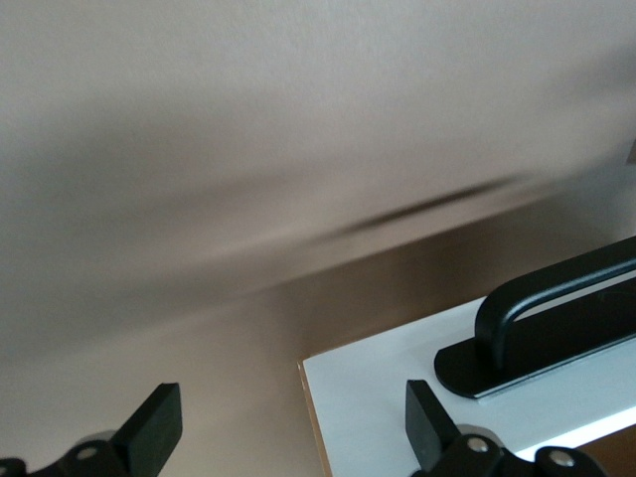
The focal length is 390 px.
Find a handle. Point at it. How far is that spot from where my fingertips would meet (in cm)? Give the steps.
Where the fingertips would meet: pixel (296, 388), depth ≈ 16.4 cm
Handle: pixel (527, 292), depth ≈ 19.6 cm
Forward = object depth - fingertip depth = 19.6 - 16.4 = 3.2 cm
Right of the fingertips ≈ 11.6 cm
Down from the fingertips ≈ -3.7 cm
Distance = √(forward² + right² + down²) = √(3.2² + 11.6² + (-3.7)²) = 12.6 cm
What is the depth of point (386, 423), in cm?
20.8
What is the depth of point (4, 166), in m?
0.222
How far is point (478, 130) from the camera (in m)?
0.288
